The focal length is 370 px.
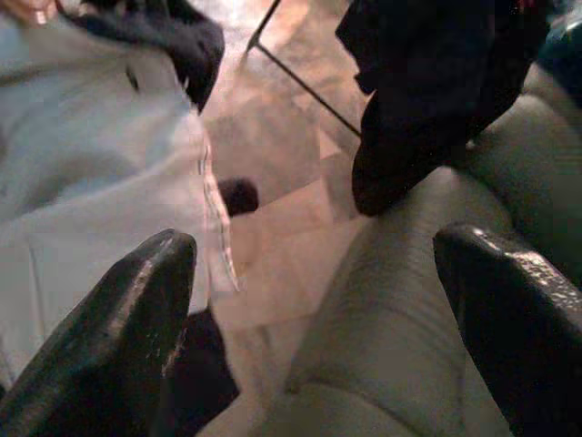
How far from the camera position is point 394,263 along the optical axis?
2.112ft

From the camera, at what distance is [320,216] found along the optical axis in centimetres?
104.7

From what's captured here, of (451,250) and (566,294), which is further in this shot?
(451,250)

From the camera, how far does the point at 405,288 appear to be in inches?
23.78

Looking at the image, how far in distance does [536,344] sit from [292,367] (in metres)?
0.836

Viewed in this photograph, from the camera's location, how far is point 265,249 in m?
0.943

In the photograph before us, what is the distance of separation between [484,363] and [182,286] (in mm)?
70

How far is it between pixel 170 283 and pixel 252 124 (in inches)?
40.70

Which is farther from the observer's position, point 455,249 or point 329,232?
point 329,232

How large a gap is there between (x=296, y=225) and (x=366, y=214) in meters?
0.245

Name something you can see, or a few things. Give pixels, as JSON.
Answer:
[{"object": "white cloth", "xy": [81, 163]}]

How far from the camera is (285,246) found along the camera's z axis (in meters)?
0.968

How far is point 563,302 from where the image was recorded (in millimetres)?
62

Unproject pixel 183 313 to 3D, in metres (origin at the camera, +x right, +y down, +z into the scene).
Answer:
(-0.026, 0.025, 0.091)

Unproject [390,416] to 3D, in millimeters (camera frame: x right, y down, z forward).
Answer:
(140, 281, 502)

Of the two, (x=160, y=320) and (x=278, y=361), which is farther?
(x=278, y=361)

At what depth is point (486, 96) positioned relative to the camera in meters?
0.521

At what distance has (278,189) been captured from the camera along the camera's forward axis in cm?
102.3
